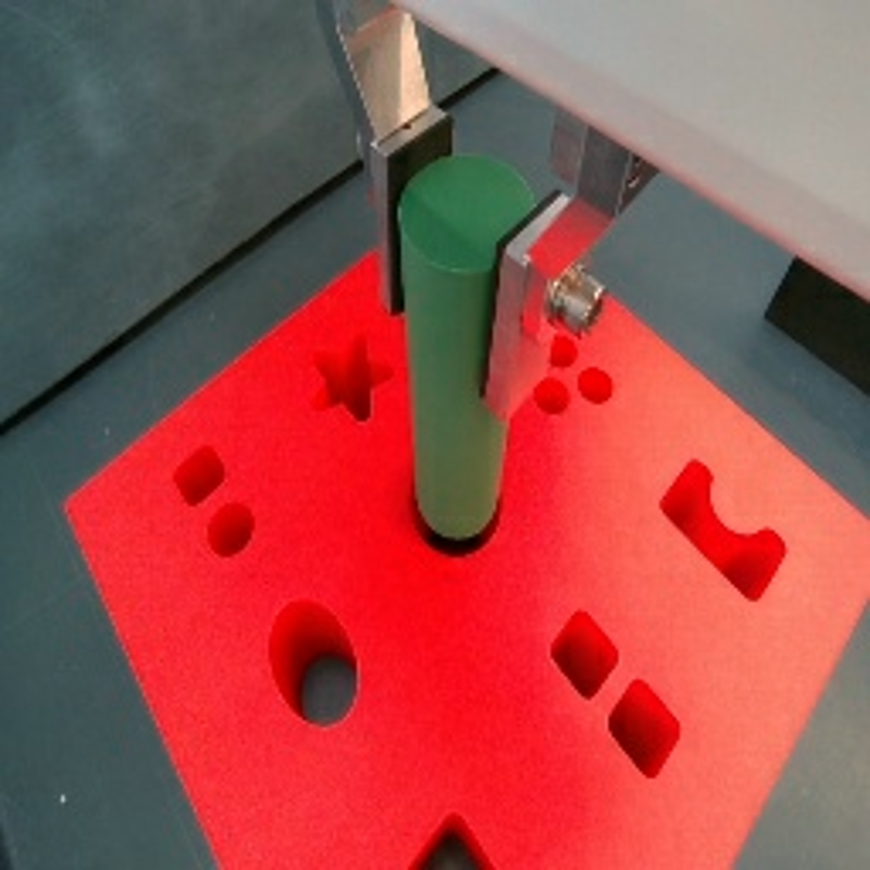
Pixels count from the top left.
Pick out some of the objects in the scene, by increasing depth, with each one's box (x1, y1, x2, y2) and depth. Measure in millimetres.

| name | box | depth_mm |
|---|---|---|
| red shape sorting board | [68, 258, 870, 870] | 188 |
| black block | [765, 258, 870, 394] | 286 |

